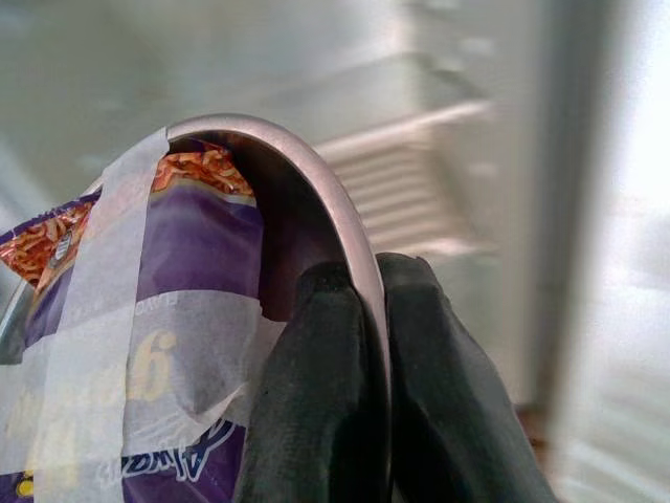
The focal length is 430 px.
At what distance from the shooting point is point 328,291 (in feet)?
0.248

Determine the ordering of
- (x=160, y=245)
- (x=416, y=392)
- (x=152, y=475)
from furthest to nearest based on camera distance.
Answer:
(x=160, y=245), (x=152, y=475), (x=416, y=392)

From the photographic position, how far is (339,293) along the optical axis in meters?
0.074

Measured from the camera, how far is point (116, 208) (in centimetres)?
12.2

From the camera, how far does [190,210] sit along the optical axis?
10.7 cm

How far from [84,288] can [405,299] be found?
0.087 metres

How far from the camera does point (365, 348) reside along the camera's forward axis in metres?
0.066

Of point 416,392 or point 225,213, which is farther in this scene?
point 225,213

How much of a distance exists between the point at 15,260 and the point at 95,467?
0.087 m

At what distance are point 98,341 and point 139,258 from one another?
21 mm

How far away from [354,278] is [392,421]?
0.025 m

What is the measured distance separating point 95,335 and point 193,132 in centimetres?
6.4

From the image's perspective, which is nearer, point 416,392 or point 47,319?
point 416,392

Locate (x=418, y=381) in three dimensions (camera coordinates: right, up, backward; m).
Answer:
(0.012, -0.020, -0.061)

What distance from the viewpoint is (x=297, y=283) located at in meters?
0.084

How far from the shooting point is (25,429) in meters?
0.104

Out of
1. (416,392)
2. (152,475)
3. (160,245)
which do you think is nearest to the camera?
(416,392)

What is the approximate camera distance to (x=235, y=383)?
0.087 metres

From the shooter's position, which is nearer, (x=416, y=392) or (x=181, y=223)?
(x=416, y=392)

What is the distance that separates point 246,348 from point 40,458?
5.3cm

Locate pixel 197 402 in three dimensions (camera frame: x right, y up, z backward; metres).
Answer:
(-0.027, -0.031, -0.084)

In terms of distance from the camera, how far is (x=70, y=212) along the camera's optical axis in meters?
0.138

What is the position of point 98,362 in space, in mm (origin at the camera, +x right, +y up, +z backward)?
(-53, -26, -95)
